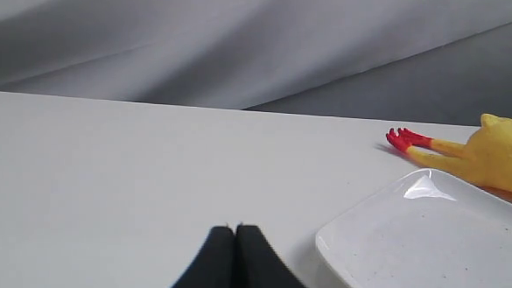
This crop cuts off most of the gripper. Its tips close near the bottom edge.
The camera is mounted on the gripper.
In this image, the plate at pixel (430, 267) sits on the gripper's right.
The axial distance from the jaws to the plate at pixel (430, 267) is 0.228 m.
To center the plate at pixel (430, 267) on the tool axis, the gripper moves 0.175 m right and 0.153 m down.
